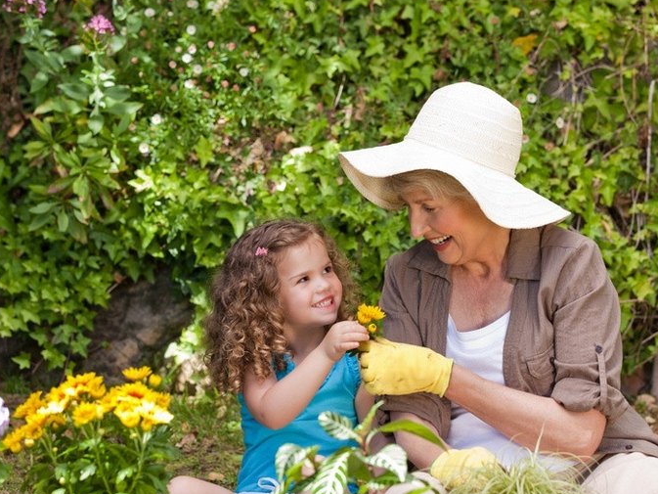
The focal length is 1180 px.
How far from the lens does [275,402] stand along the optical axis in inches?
105

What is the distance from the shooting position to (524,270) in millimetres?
2765

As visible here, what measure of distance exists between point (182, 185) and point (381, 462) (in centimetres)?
251

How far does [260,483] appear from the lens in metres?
2.86

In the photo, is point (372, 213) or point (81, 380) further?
point (372, 213)

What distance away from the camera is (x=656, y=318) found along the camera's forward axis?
4.39 meters

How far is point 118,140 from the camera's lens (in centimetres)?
441

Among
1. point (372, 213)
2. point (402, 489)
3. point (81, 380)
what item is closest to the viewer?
point (81, 380)

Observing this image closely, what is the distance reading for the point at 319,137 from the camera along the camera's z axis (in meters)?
4.42

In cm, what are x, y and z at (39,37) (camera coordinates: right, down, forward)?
(-108, -78, 443)

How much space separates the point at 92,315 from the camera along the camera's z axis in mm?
4565

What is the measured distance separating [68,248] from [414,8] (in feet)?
5.22

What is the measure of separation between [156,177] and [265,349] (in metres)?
1.70

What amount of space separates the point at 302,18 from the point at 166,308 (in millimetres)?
1237

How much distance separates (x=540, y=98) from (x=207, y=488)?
2238mm

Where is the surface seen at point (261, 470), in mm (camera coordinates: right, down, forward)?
(-165, 546, 2891)

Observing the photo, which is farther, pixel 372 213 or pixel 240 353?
pixel 372 213

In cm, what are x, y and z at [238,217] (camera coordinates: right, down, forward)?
(-33, -11, 430)

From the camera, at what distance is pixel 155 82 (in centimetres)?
449

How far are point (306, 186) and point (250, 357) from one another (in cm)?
153

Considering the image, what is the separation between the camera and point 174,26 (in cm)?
454

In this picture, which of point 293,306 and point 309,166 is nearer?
point 293,306

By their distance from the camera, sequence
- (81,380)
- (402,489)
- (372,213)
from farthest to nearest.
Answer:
(372,213) → (402,489) → (81,380)
